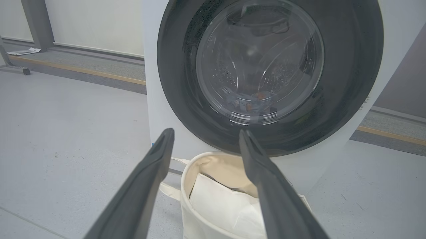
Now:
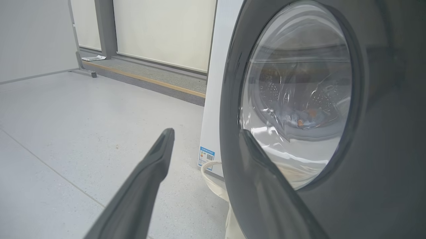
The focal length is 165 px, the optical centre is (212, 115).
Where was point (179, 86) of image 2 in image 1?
[131, 77]
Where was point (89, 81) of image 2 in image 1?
[21, 79]
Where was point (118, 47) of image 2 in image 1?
[54, 37]
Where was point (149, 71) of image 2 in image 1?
[95, 62]
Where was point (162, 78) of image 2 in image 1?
[110, 69]
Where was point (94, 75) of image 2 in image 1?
[27, 72]
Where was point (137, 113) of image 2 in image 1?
[81, 112]
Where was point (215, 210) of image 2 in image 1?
[173, 208]
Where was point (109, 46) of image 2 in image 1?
[43, 36]
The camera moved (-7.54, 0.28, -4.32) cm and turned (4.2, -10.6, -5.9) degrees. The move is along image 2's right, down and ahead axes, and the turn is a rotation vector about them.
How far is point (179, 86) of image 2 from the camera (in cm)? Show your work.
Same point in image 1: (131, 77)
Lens distortion: small
Corrected for the turn = (131, 77) rotated by (-4.2, 10.6, 5.9) degrees = (170, 86)
Parallax in x = 170 − 179 = -9 px, too small to triangulate
Depth by eye ≈ 147.8 cm
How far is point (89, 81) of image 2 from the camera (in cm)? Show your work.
Same point in image 1: (21, 79)
Lens distortion: too large to triangulate
Depth by eye ≈ 167.9 cm
